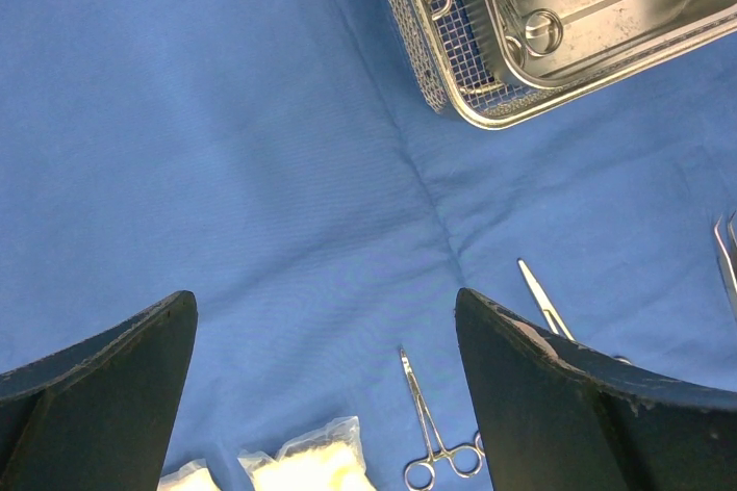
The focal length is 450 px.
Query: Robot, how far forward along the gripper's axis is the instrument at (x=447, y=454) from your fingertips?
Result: 0.013 m
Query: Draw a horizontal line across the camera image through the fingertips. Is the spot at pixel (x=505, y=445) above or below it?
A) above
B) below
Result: B
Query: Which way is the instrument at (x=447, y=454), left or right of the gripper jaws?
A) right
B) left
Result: A
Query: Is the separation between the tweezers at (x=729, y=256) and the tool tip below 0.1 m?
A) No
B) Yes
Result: A
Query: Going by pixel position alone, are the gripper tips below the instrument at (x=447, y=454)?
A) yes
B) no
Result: B
